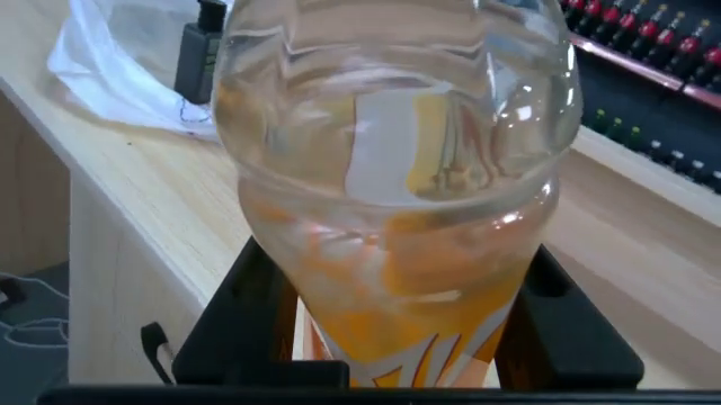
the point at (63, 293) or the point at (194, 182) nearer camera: the point at (194, 182)
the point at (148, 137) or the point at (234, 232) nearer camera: the point at (234, 232)
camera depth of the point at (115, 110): 407 mm
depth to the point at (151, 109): 429 mm
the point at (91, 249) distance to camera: 393 mm
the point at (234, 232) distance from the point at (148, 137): 174 mm
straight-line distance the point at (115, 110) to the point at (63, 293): 1130 mm
